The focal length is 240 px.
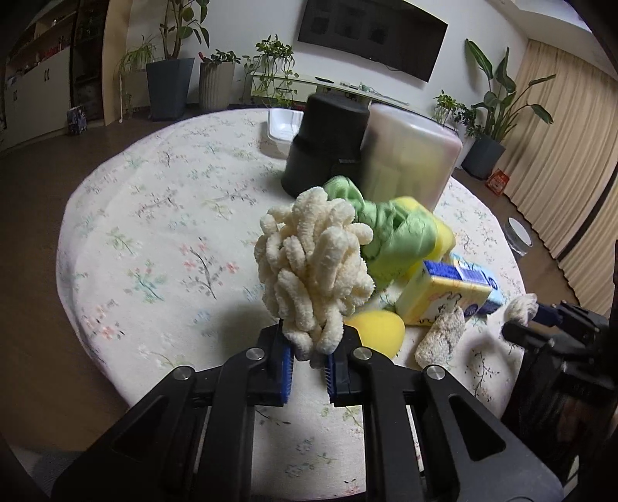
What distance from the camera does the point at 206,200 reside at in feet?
0.751

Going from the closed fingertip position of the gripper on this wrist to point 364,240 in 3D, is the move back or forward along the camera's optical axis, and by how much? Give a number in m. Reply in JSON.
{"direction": "back", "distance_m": 0.041}

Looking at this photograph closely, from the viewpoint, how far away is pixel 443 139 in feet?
0.643

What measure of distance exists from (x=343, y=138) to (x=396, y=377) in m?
0.216

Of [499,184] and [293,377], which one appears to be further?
[499,184]

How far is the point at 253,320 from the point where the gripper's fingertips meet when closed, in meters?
0.045

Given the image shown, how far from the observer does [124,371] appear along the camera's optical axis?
0.099 metres

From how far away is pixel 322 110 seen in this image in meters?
0.203

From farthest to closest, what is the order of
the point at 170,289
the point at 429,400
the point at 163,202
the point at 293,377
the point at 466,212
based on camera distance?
1. the point at 466,212
2. the point at 163,202
3. the point at 170,289
4. the point at 293,377
5. the point at 429,400

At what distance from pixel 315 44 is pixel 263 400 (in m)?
2.302

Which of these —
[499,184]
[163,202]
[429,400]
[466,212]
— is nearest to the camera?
[429,400]

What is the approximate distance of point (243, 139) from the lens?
0.355 meters

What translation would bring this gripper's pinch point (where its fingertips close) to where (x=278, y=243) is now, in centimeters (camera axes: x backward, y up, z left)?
(4.3, 3.6, 1.0)

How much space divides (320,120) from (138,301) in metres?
0.224

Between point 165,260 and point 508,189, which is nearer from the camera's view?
point 165,260

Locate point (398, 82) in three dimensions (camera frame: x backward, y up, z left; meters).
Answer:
(-1.796, 1.601, -0.890)

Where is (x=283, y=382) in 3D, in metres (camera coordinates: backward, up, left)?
(-0.066, -0.043, 0.007)

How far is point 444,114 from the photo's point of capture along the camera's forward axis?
178.2 cm

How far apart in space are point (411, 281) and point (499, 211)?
7.788 ft

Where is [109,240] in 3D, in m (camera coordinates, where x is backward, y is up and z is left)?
(-0.163, 0.006, 0.181)

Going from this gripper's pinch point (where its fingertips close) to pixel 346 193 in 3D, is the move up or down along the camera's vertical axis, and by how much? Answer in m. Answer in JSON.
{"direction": "up", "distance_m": 0.065}

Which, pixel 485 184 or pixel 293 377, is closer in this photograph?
pixel 293 377

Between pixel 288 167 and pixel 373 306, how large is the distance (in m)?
0.169

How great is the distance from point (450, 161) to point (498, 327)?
18.9 cm

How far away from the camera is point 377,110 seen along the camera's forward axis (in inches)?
8.04

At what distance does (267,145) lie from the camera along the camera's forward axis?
0.352 m

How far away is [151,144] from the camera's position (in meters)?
0.296
